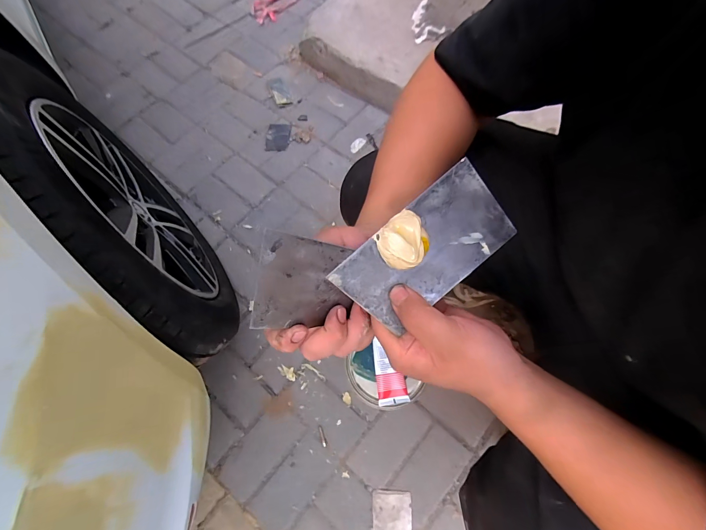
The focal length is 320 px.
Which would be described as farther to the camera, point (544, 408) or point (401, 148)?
point (401, 148)

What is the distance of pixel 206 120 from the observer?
1037mm

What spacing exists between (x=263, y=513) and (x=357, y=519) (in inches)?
7.51

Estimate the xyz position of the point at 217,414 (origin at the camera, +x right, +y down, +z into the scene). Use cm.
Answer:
(-30.9, 34.0, 73.4)

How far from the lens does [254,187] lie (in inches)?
36.40

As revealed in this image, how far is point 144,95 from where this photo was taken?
3.613ft

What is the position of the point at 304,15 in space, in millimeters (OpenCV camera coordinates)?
(-182, -936, 1214)

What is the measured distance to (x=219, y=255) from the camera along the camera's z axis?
2.814ft

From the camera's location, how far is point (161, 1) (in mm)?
1279

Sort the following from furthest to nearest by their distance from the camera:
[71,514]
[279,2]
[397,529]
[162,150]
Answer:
[279,2] → [162,150] → [397,529] → [71,514]

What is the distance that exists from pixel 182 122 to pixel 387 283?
110.9 cm

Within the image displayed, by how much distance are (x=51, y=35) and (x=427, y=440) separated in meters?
1.80

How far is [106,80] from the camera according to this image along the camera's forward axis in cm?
113.4

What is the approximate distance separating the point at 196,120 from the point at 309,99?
376mm

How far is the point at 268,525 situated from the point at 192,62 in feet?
4.56

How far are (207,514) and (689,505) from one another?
765 mm

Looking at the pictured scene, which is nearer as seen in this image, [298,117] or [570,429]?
[570,429]

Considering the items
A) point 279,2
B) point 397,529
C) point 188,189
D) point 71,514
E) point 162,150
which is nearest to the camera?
point 71,514

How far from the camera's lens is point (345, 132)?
97.9cm

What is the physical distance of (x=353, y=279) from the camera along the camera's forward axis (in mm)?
245

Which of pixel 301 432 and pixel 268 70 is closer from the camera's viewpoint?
pixel 301 432

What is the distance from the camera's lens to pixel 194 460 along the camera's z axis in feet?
1.16

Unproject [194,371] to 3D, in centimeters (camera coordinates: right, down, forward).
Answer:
(-19.8, 13.3, 40.4)
